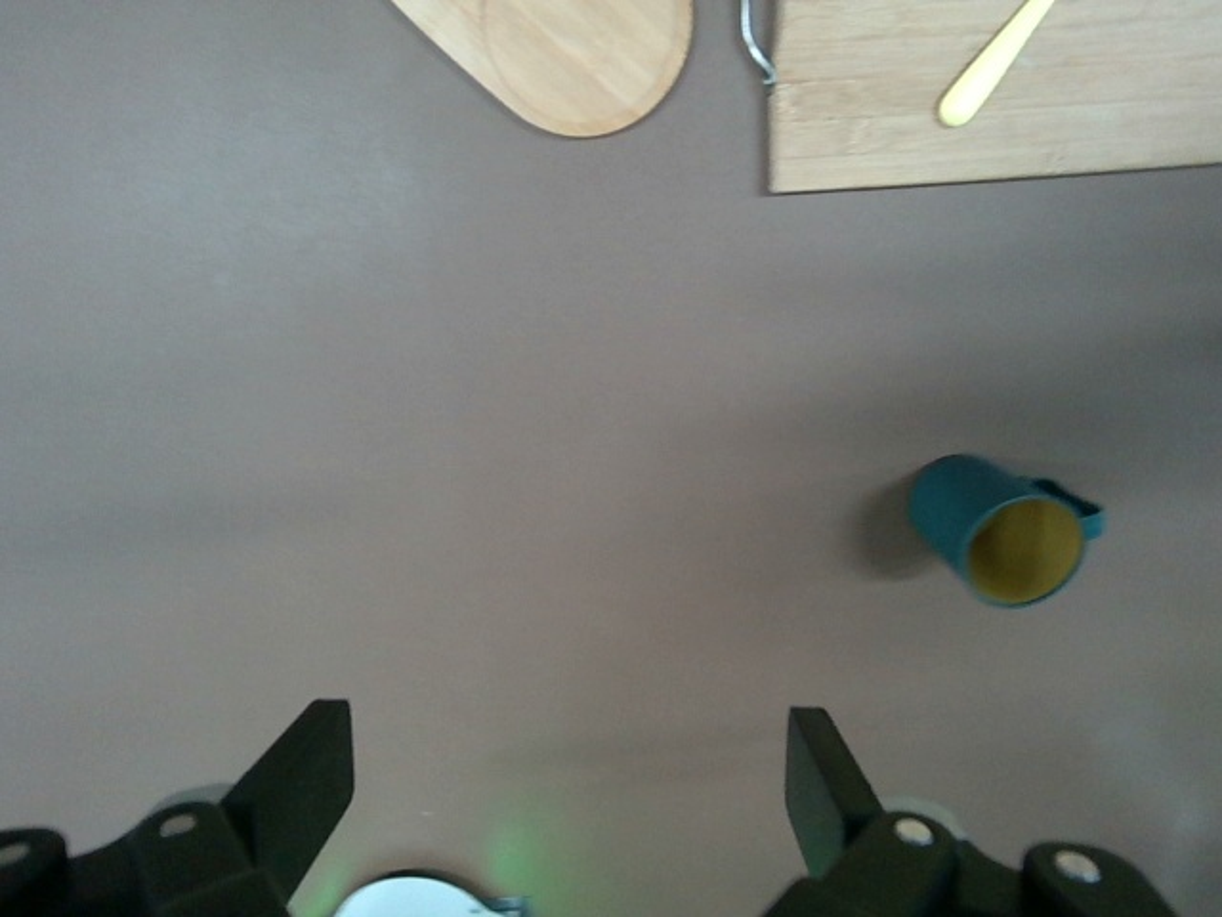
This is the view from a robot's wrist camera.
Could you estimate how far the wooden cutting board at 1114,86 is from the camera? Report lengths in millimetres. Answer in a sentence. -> The camera is separated from the wooden cutting board at 1114,86 by 469 mm.
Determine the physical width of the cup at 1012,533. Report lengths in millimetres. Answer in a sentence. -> The real-world width of the cup at 1012,533 is close to 80 mm.
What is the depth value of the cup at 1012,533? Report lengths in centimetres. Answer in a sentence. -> From the lens, the cup at 1012,533 is about 53.6 cm away.
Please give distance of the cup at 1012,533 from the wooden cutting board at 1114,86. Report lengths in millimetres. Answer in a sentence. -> The Euclidean distance from the cup at 1012,533 to the wooden cutting board at 1114,86 measures 301 mm.
